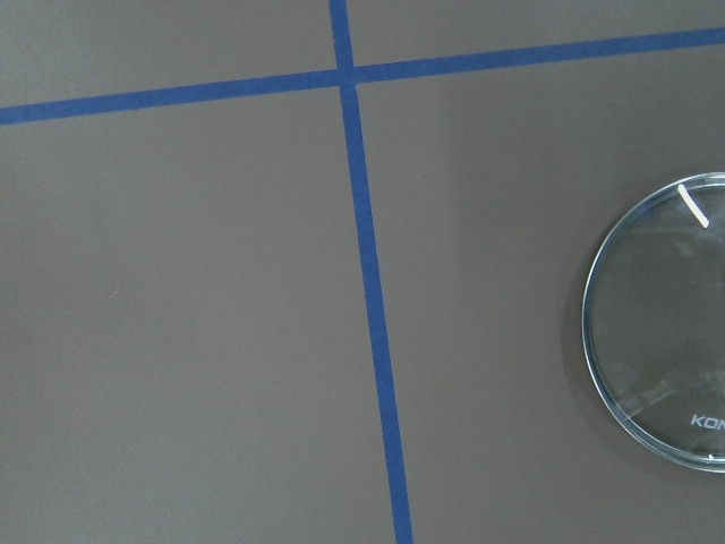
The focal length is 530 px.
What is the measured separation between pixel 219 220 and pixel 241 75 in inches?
3.37

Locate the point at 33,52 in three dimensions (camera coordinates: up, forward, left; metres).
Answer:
(0.128, 0.302, 0.190)

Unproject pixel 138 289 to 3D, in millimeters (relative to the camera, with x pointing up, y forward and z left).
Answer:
(-9, 303, 129)

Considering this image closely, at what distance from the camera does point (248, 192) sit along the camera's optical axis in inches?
12.02

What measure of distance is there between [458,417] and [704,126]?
0.228 m

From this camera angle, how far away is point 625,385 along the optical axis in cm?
30.7

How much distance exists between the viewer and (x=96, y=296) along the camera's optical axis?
0.302 metres

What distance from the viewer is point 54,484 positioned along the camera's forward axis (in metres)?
0.300

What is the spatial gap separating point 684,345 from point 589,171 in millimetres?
117

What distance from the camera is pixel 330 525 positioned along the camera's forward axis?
304 millimetres

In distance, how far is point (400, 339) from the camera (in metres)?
0.307

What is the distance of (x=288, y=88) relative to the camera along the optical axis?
30.7 cm

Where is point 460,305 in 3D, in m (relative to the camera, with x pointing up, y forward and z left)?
(-0.018, 0.308, -0.057)

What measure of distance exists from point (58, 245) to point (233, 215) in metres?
0.102

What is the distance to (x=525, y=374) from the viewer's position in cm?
30.9

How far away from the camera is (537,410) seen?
0.309 m

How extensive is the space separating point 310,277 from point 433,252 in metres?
0.073

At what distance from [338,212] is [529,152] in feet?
0.389
